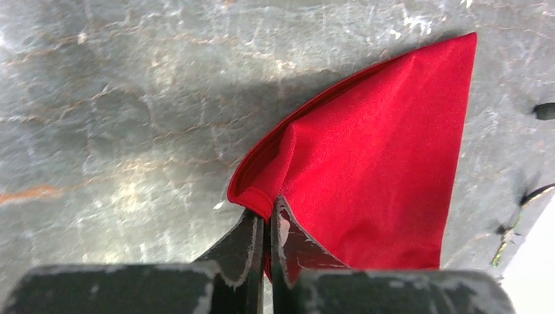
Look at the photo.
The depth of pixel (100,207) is 151 millimetres.
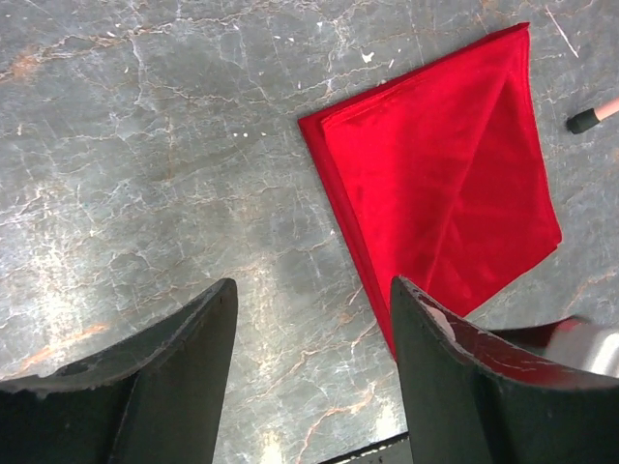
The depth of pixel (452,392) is 81 millimetres.
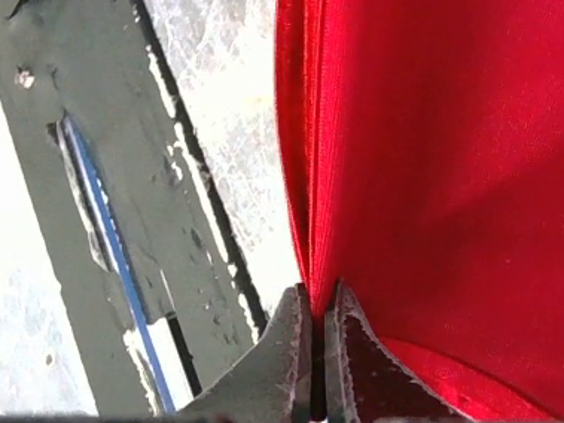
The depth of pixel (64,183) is 291 millimetres.
